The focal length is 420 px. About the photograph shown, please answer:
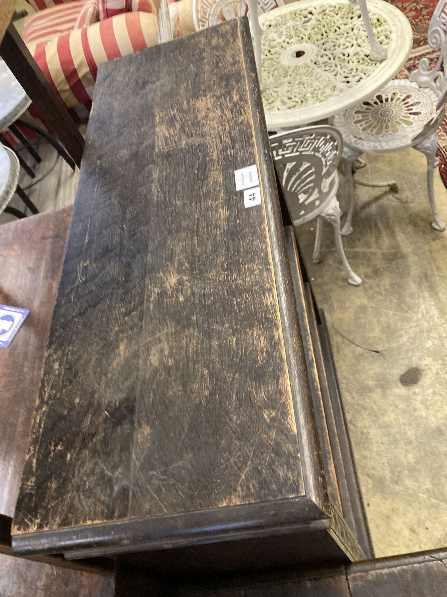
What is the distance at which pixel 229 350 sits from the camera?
0.60 metres

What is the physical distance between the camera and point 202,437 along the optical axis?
0.55m

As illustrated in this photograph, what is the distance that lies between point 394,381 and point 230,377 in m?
1.22

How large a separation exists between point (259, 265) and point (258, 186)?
0.17 meters

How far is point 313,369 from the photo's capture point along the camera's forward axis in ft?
3.32

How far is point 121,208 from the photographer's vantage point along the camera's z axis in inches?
32.3

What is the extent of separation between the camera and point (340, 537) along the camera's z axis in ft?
2.26

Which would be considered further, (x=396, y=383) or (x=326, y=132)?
(x=396, y=383)

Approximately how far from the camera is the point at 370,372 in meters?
1.65

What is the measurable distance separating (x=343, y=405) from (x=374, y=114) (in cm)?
122

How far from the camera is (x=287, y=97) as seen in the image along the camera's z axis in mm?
1630

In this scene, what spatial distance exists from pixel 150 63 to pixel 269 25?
118cm

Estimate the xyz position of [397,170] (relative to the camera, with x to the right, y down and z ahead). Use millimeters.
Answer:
(882, -649, 2139)

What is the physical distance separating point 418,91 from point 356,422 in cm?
140

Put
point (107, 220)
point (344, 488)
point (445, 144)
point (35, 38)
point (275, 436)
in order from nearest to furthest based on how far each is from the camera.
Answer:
1. point (275, 436)
2. point (107, 220)
3. point (344, 488)
4. point (445, 144)
5. point (35, 38)

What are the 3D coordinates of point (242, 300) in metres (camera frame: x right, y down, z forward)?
(0.03, 0.00, 0.63)

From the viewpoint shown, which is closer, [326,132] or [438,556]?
[438,556]

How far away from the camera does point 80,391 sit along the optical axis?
2.10 feet

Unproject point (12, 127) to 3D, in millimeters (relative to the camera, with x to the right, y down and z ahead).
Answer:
(-1410, -1136, 2818)

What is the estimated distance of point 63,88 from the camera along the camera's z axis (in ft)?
8.59

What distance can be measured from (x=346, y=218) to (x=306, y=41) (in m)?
0.79

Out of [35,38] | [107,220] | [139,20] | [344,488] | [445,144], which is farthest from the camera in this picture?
[35,38]
